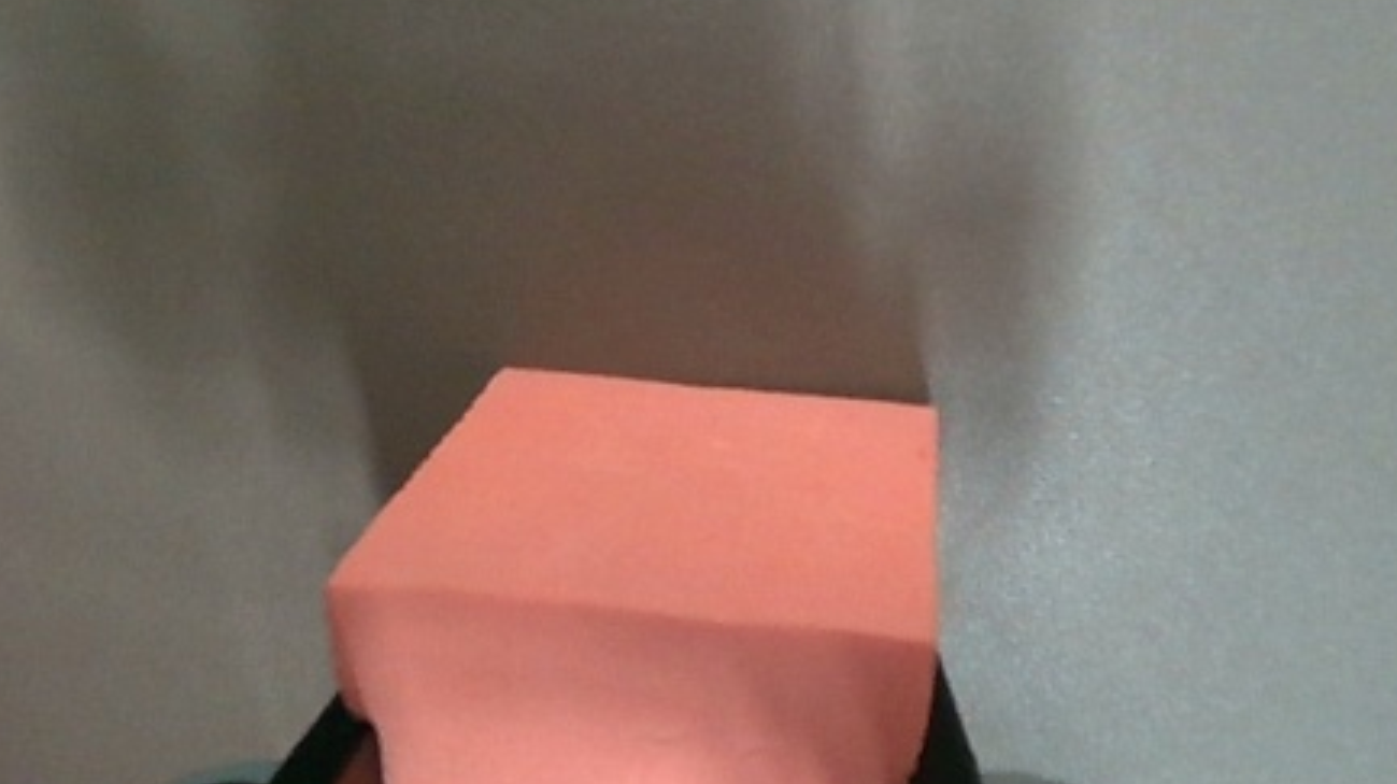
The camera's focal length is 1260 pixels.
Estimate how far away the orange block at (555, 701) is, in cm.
12.4
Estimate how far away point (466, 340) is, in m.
0.176
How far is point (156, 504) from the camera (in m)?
0.187
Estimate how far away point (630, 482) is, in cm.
14.3
